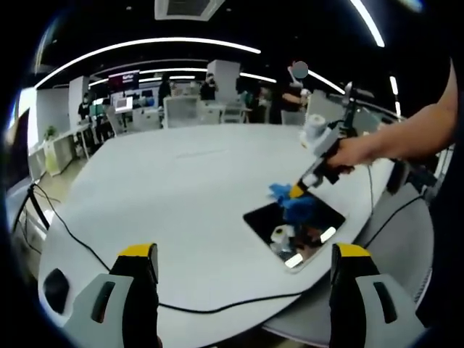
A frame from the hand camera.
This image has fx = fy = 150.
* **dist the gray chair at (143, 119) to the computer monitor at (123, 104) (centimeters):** 57
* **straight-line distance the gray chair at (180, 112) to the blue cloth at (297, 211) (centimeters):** 187
